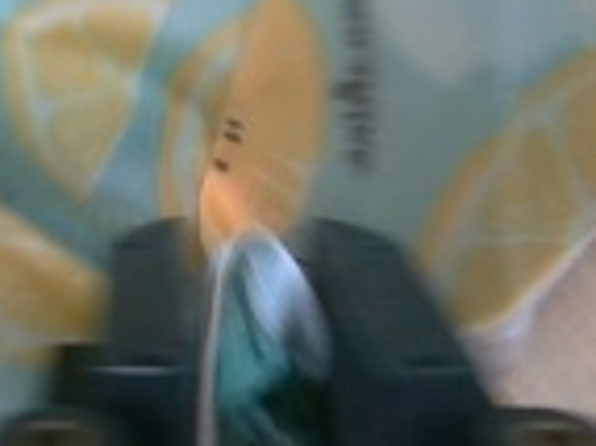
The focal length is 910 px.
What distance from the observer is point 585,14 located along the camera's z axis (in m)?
0.112

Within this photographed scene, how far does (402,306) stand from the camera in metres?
0.084

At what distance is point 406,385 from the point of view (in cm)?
7.4

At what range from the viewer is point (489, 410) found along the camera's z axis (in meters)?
0.075

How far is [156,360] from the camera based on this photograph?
7.4 cm

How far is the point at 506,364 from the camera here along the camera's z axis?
10.7 centimetres

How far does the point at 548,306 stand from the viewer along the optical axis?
110 millimetres

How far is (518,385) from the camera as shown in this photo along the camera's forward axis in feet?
0.365

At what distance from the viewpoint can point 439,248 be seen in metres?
0.106
